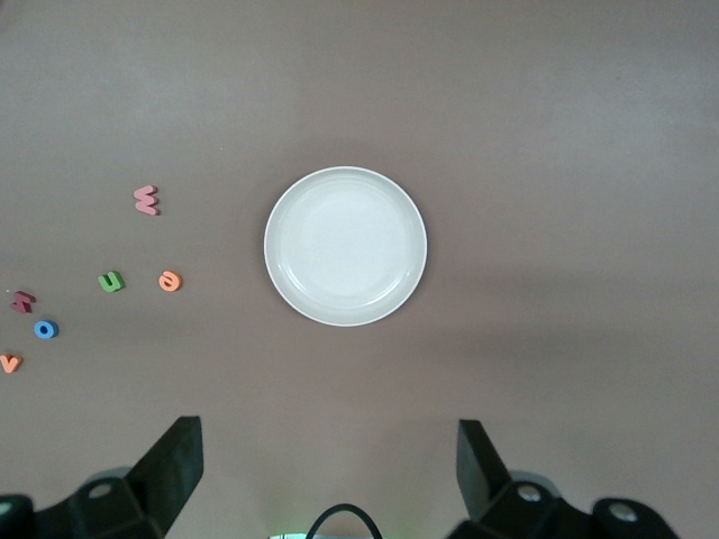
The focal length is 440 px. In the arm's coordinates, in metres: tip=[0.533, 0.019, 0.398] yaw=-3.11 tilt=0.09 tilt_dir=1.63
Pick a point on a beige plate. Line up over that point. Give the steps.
Beige plate: at (346, 246)
Going straight down, the gripper lands at: (349, 253)
Error right in the image ≈ -0.004 m
Error up in the image ≈ 0.008 m
Image right, in the arm's axes = (cos(yaw), sin(yaw)) = (cos(-3.11), sin(-3.11)) = (-1.000, -0.032)
Image up, in the arm's axes = (-sin(yaw), cos(yaw)) = (0.032, -1.000)
Move = error right * image right + error up * image up = -0.004 * (-1.000, -0.032) + 0.008 * (0.032, -1.000) = (0.004, -0.008) m
Target = tip + move = (0.533, 0.019) + (0.004, -0.008) = (0.537, 0.011) m
Distance to move = sqrt(0.004^2 + (-0.008)^2) = 0.009 m
Lined up before moving (within 0.02 m)? 0.009 < 0.02, so yes
